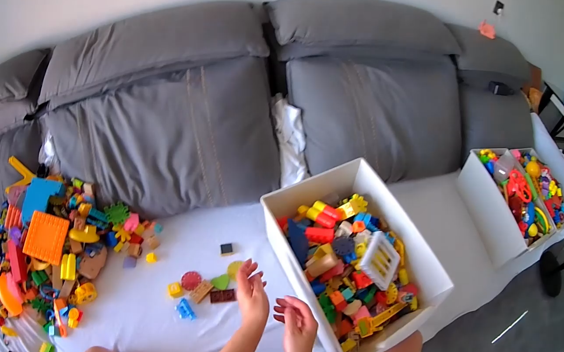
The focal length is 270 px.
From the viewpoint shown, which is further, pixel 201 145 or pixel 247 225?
pixel 247 225

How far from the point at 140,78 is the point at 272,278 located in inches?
26.65

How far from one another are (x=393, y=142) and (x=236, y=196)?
1.682ft

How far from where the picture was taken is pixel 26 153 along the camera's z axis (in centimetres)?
59.9

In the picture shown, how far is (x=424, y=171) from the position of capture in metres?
0.881

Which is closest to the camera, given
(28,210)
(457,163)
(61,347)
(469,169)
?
(61,347)

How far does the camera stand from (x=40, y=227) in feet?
1.681

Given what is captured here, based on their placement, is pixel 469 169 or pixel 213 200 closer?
pixel 213 200

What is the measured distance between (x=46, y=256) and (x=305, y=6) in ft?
3.416

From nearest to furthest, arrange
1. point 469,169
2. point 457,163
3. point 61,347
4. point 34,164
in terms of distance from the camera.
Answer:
1. point 61,347
2. point 34,164
3. point 469,169
4. point 457,163

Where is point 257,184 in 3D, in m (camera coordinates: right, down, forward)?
(-0.068, 0.024, 0.747)

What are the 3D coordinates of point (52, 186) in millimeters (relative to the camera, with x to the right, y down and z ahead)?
(-666, 14, 579)

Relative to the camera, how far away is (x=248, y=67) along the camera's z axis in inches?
27.99

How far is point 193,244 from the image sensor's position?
2.269ft

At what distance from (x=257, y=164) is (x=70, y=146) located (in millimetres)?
574

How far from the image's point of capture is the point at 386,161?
803 mm

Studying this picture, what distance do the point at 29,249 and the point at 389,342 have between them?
0.906 metres

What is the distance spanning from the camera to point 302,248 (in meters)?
0.593

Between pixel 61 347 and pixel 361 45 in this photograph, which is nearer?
pixel 61 347

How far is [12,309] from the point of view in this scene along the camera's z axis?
0.412 metres

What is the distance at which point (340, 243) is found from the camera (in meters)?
0.583

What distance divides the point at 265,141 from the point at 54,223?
2.143 ft

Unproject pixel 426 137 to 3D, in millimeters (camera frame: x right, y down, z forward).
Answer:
(515, -145, 849)
